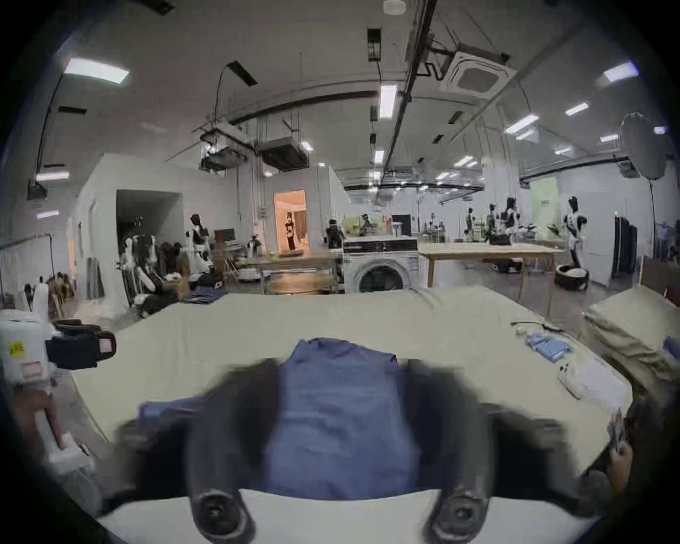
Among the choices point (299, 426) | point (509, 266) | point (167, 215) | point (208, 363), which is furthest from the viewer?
point (167, 215)

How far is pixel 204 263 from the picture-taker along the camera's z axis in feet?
10.93

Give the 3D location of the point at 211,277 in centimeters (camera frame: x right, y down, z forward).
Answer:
(-242.7, 9.5, 330.4)

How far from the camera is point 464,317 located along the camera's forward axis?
0.69 metres

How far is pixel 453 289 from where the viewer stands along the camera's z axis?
3.348ft

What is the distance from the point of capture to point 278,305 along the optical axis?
3.197ft

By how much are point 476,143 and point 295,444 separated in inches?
318.27

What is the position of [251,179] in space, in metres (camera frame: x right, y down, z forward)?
(-2.715, -2.868, 5.388)

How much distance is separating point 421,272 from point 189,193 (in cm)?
543.3

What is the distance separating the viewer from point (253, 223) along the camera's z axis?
18.691ft

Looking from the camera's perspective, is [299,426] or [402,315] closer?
[299,426]

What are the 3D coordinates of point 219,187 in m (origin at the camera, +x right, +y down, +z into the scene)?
(-3.614, -2.546, 4.976)

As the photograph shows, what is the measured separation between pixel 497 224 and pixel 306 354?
5376mm

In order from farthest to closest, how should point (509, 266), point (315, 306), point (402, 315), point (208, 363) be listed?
1. point (509, 266)
2. point (315, 306)
3. point (402, 315)
4. point (208, 363)

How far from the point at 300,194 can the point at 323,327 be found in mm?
6244

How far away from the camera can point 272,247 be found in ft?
21.52

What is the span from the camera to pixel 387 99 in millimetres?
2737

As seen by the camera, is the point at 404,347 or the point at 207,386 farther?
the point at 404,347

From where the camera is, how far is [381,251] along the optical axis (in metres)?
1.47

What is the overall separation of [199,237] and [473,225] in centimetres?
716.9

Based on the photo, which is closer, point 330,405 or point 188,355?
point 330,405

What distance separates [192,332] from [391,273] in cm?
136.0

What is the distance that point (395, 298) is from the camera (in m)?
0.98
